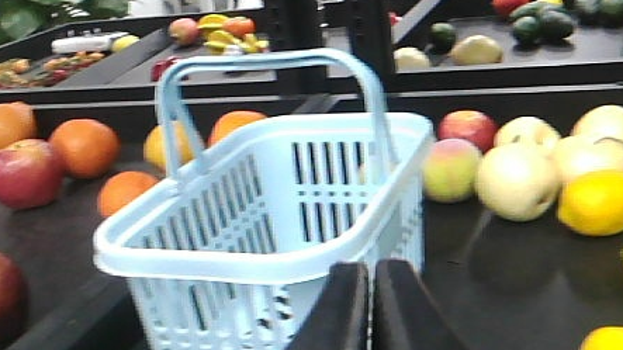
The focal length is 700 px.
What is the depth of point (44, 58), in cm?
204.0
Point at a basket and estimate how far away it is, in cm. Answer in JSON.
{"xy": [319, 180], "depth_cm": 69.8}
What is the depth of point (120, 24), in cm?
209.0
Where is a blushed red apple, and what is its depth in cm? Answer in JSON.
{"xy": [23, 173], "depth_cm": 93.9}
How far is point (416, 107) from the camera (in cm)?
99.8
